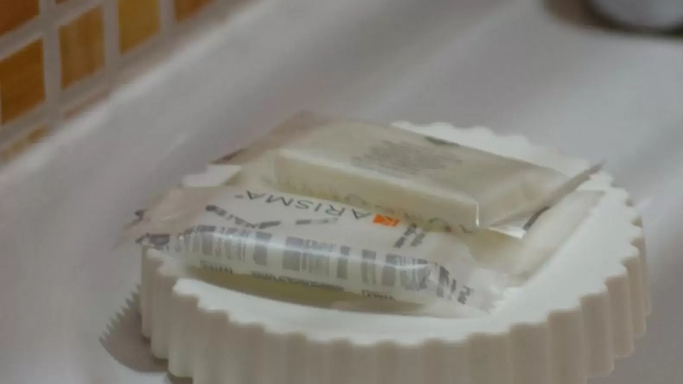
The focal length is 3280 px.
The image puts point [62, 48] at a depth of 32.2in.
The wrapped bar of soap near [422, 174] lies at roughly 29.9in from the camera.
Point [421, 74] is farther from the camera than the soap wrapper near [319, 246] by 5.9in.
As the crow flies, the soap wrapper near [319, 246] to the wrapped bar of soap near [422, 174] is 1.4in.
